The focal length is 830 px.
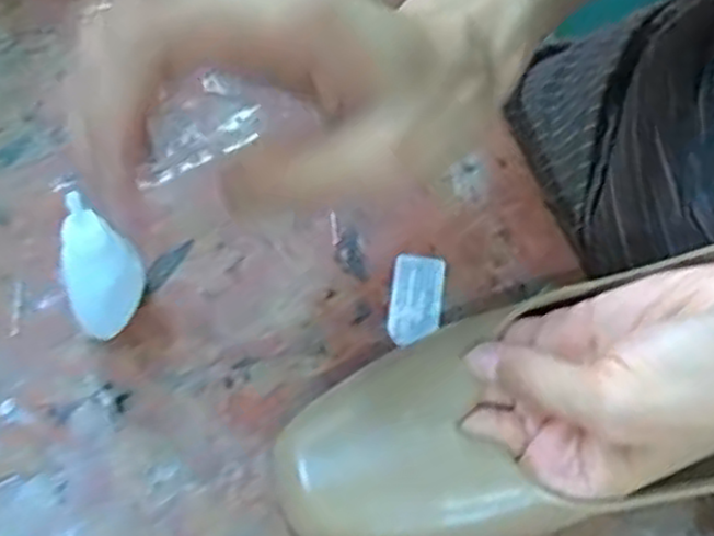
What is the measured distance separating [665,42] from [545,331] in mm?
229

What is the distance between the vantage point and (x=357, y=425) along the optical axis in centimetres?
28.8

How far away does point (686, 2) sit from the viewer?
45.1 cm

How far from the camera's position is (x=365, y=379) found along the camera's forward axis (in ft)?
0.972

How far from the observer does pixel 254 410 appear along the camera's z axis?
317 mm

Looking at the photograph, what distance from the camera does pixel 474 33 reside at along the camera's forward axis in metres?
0.257

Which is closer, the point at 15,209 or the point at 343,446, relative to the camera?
the point at 343,446

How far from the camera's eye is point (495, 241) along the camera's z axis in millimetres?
347

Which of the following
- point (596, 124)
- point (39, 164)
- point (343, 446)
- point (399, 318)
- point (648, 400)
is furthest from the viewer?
point (596, 124)

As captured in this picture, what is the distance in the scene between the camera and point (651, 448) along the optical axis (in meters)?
0.236

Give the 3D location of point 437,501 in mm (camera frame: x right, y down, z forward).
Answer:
(27, 78, 272)

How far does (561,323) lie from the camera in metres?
0.284

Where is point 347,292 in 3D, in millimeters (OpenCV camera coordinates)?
(-3, 10, 339)

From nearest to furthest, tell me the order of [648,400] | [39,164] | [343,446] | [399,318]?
1. [648,400]
2. [343,446]
3. [399,318]
4. [39,164]

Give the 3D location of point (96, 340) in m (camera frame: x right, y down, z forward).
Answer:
(-0.100, 0.028, 0.328)

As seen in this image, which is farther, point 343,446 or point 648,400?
point 343,446

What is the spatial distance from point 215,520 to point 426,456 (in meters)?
0.080

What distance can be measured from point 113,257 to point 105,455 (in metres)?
0.075

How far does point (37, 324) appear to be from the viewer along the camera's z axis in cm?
33.4

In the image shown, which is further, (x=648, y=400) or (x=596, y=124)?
(x=596, y=124)

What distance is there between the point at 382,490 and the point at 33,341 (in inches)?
5.99

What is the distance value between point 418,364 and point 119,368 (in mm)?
117

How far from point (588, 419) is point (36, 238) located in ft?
0.779
